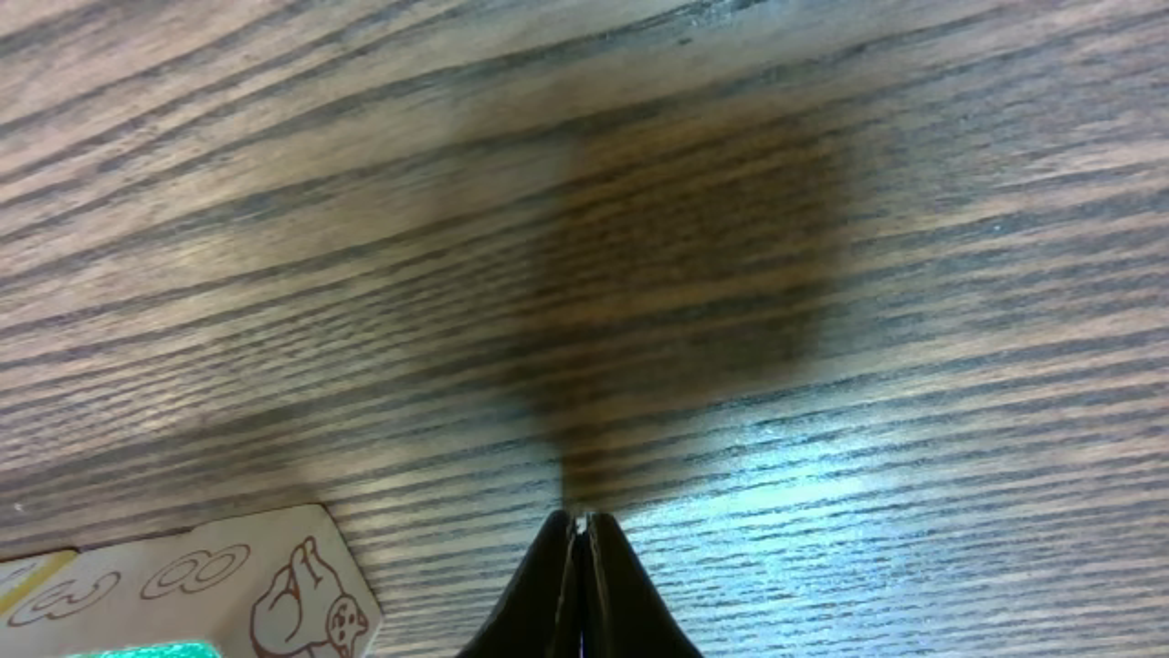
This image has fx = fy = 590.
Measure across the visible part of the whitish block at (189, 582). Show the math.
Actual span ~ 6.0 cm
Endpoints: (46, 582), (362, 582)
Span in the image = 362 - 46 = 316 px
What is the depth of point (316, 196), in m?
0.089
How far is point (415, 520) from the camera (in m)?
0.108
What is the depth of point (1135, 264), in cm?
7.7
